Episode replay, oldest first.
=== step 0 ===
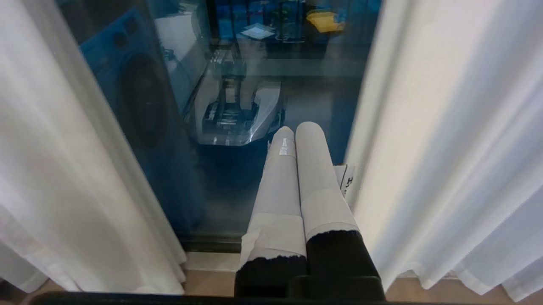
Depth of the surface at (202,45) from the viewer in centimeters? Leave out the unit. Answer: 64.1
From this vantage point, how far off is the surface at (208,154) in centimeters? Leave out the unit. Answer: 89.2
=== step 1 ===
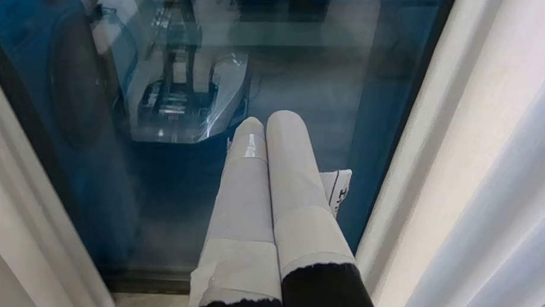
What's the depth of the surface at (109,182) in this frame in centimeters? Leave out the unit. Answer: 89.9
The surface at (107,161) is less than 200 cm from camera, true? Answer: yes
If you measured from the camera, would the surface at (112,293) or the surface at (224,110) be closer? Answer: surface at (224,110)
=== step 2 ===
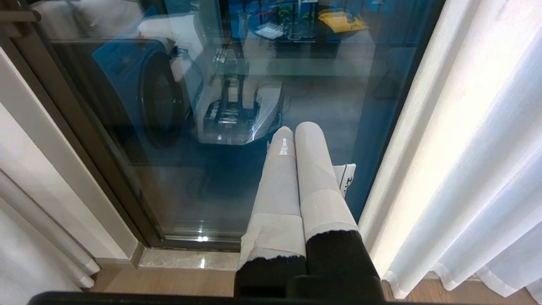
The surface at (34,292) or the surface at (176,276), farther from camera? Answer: surface at (176,276)
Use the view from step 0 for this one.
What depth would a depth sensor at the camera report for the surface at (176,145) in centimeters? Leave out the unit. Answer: 87.1
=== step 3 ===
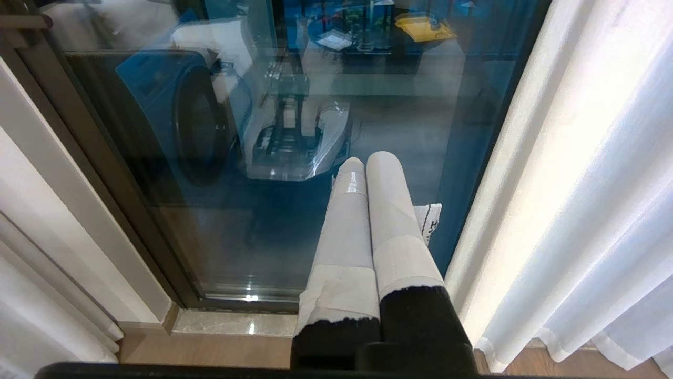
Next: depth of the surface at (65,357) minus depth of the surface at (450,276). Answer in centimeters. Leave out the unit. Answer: 13.6
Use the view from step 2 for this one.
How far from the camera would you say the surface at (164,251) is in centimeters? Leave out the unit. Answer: 126.7
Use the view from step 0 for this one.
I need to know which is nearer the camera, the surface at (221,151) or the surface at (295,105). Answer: surface at (295,105)
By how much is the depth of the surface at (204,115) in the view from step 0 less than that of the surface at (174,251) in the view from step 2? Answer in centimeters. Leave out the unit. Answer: 47.9
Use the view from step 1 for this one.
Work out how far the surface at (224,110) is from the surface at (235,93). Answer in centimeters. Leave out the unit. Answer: 4.7
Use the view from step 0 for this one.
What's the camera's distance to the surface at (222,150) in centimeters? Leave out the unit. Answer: 87.3
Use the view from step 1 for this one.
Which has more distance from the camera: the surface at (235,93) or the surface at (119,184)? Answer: surface at (119,184)
